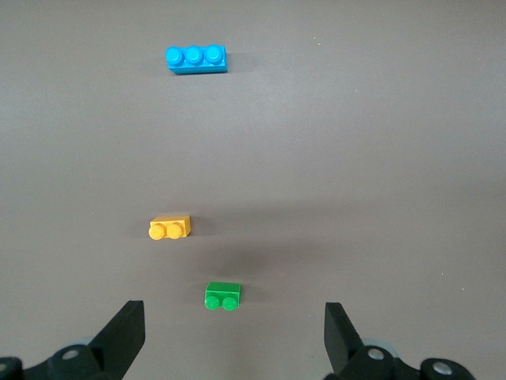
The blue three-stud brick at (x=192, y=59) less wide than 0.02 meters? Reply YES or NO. NO.
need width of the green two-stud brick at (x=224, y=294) Approx. 4 centimeters.
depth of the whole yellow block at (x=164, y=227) Approx. 53 centimeters.
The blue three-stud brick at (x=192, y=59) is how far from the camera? Approx. 49 centimeters.
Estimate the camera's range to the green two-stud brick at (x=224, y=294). Approx. 56 centimeters.
